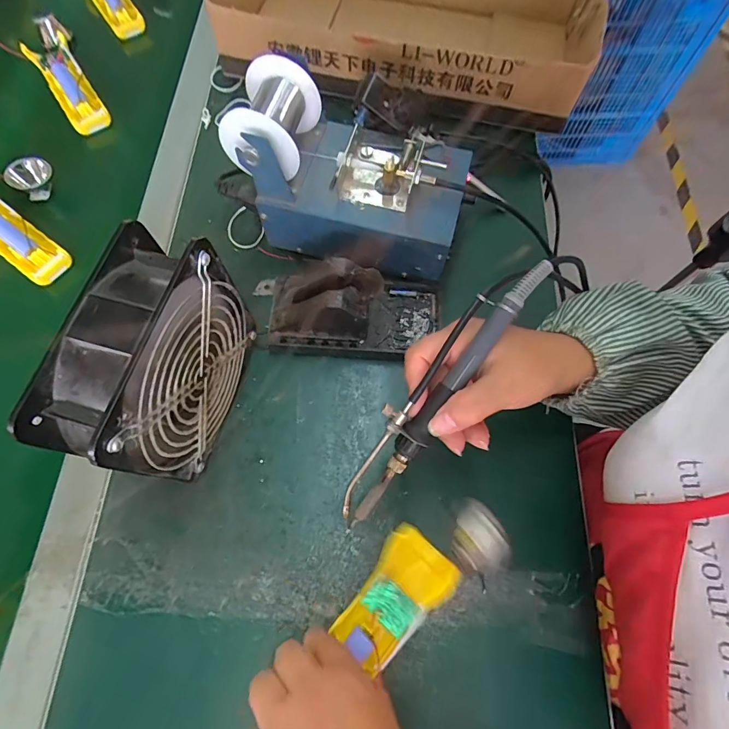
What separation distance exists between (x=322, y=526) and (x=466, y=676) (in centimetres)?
14.8

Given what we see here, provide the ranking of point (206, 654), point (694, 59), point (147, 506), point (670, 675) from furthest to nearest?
point (694, 59)
point (147, 506)
point (206, 654)
point (670, 675)

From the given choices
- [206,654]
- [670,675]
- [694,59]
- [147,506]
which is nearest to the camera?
[670,675]

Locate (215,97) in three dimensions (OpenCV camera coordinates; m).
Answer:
(-0.184, -0.330, 0.513)

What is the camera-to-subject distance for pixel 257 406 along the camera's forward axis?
1.226 feet

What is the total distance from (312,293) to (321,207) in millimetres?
79

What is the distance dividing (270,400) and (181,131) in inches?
14.02

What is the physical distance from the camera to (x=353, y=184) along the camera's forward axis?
37.8 cm

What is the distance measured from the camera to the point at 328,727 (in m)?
0.209

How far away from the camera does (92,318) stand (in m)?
0.237

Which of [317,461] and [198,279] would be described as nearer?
[198,279]

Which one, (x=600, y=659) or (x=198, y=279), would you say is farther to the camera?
(x=600, y=659)

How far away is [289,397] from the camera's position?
0.377 meters

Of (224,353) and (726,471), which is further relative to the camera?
(224,353)

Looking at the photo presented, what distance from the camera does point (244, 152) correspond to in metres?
0.330

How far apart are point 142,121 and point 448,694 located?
1.185 m

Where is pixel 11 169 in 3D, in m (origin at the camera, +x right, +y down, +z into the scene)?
(-0.376, -0.208, 0.443)

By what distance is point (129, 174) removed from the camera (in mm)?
939

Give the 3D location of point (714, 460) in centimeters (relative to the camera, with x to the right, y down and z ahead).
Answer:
(18.4, 5.1, 21.8)

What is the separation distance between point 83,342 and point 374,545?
9.79 inches

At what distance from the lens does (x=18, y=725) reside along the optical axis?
288 mm

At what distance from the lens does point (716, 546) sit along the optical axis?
20.6 cm

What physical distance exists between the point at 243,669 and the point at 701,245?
172.1 centimetres
